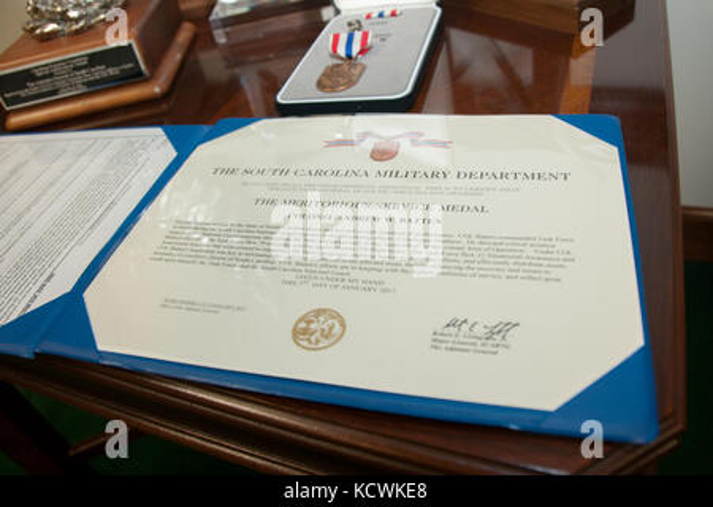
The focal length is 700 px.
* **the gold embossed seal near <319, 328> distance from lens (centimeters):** 33.6
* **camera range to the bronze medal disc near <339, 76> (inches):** 19.7
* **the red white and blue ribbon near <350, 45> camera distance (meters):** 0.517
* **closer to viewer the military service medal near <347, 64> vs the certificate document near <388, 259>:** certificate document
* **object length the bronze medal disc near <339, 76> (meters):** 0.037
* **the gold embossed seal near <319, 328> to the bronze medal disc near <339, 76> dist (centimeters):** 23.1
